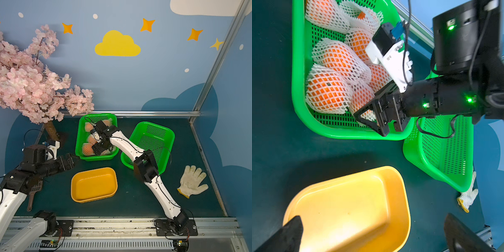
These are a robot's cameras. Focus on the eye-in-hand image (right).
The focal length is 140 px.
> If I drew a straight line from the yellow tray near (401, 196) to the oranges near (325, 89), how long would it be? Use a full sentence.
The Euclidean distance from the yellow tray near (401, 196) to the oranges near (325, 89) measures 27.3 cm.
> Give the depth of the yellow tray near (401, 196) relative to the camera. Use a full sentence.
The yellow tray near (401, 196) has a depth from the camera of 32.8 cm.
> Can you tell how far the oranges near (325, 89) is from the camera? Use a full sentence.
The camera is separated from the oranges near (325, 89) by 25.0 cm.
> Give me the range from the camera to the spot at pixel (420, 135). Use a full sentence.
From the viewpoint of this photo, the spot at pixel (420, 135) is 35.3 cm away.
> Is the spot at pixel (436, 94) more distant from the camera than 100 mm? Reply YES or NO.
YES
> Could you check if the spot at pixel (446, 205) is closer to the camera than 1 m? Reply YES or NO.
YES
